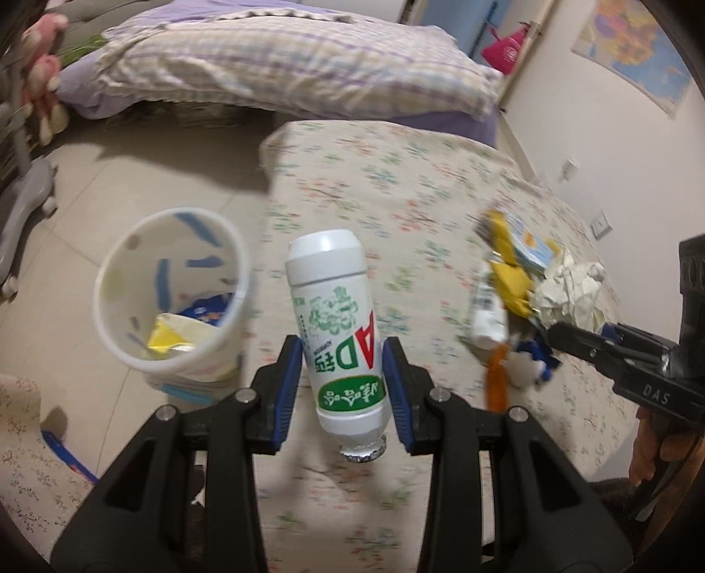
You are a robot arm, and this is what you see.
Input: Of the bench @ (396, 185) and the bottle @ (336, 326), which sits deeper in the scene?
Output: the bench
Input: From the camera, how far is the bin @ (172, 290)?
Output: about 35.1 centimeters
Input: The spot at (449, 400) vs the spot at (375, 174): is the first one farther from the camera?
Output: no
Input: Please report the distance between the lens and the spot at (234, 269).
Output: about 34.0 centimeters
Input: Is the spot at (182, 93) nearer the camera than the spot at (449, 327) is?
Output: no
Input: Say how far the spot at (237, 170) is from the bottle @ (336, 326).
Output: about 76.9 centimeters
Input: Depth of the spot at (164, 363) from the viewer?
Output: about 18.4 centimeters
